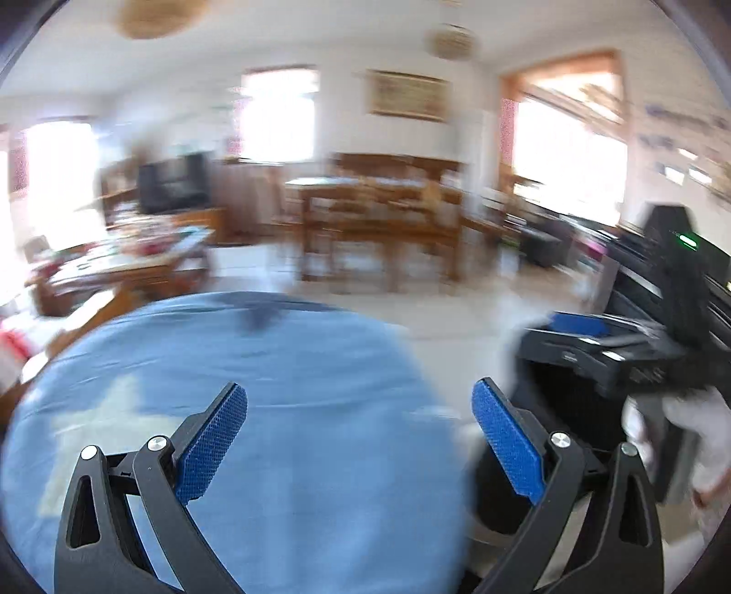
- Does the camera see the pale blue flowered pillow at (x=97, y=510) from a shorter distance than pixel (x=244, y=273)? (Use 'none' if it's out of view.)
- none
